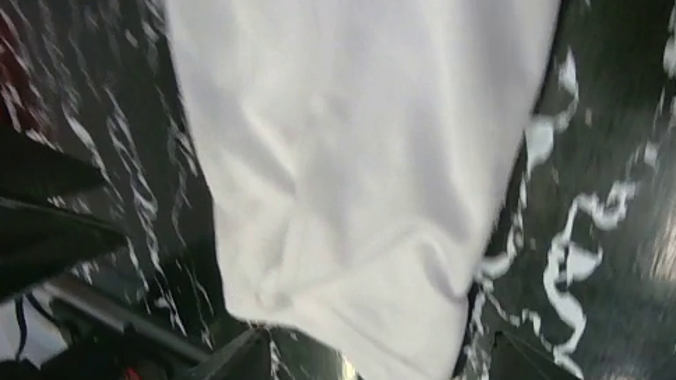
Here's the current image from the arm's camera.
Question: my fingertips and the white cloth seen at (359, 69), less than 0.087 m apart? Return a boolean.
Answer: false

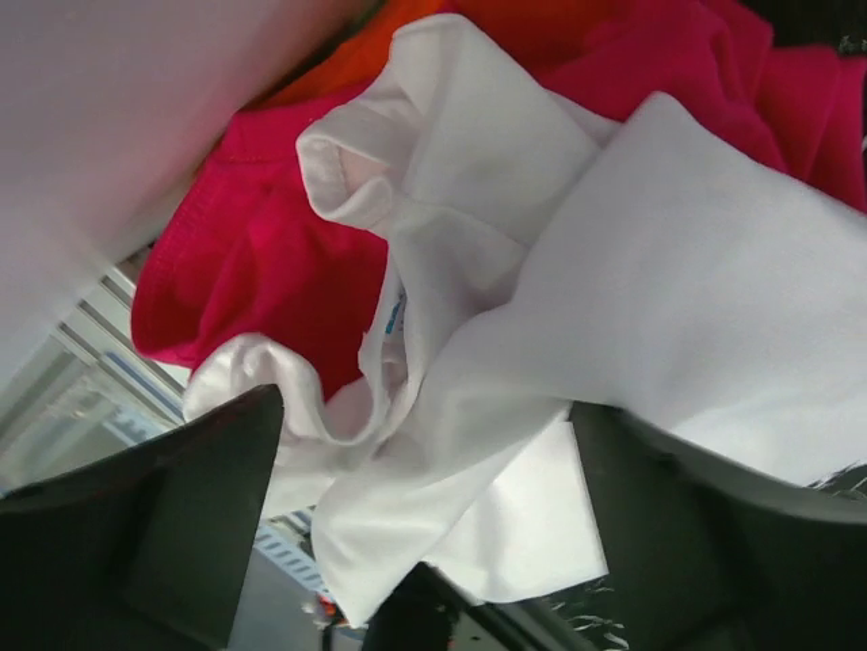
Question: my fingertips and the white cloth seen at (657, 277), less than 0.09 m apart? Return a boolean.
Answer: true

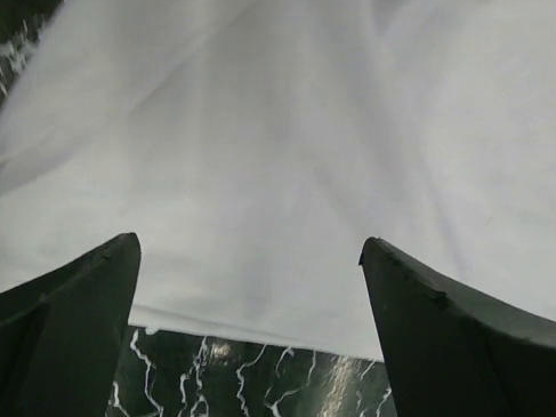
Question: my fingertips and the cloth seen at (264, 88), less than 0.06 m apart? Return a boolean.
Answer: false

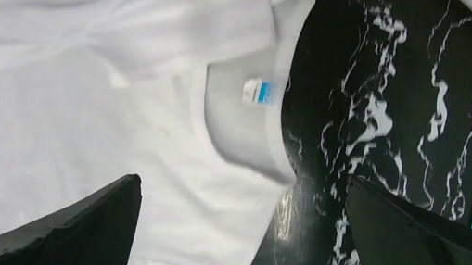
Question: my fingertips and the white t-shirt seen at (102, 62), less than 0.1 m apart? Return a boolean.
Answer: false

